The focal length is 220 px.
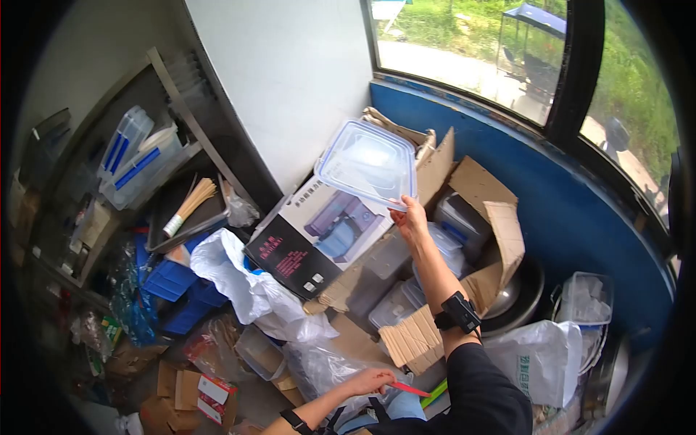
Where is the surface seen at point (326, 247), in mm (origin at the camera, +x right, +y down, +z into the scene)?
(-70, 145, 759)

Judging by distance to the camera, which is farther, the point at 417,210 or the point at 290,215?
the point at 290,215

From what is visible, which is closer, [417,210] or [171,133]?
[417,210]

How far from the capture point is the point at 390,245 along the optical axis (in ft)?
2.895

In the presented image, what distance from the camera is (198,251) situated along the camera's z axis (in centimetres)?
67.9

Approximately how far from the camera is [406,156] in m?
0.697

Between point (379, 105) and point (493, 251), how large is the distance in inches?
39.54

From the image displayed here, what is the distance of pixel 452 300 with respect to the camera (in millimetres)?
300

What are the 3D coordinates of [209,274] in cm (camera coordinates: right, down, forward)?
(-49.2, 24.9, 66.1)

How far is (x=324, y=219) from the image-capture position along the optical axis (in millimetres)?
729

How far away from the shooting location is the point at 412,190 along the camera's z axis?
54.4 centimetres

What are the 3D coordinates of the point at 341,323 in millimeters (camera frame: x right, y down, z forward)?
(-30, 625, 1057)

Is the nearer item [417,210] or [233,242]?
[417,210]

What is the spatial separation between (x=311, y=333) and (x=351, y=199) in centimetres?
64.6

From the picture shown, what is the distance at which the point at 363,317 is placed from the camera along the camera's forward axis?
109.4cm

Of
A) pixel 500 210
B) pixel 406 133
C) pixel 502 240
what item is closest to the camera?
pixel 502 240

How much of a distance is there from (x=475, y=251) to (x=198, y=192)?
50.82 inches

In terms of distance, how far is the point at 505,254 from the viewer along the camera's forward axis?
0.578m

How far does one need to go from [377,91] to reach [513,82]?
145.7 cm

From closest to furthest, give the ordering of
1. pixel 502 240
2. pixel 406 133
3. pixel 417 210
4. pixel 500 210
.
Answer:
pixel 417 210
pixel 502 240
pixel 500 210
pixel 406 133

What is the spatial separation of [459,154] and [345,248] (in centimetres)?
66.6

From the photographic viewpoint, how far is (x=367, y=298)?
3.622 ft

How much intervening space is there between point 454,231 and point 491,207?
0.340 m
